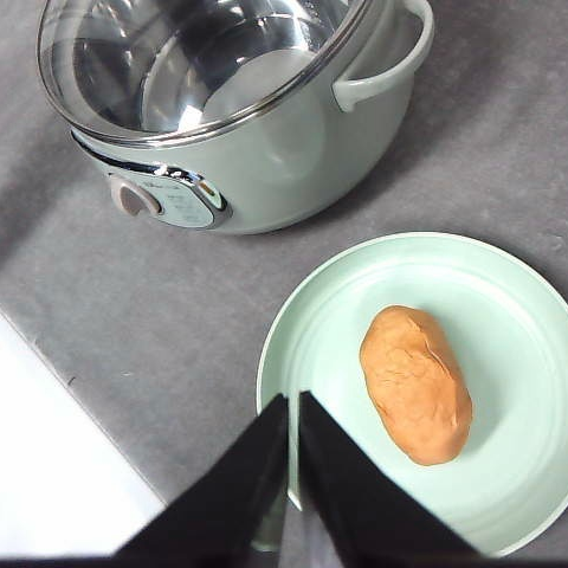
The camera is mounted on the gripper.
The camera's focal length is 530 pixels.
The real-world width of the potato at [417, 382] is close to 0.053 m.
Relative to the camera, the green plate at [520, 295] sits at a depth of 0.331 m.
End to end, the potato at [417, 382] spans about 0.092 m.
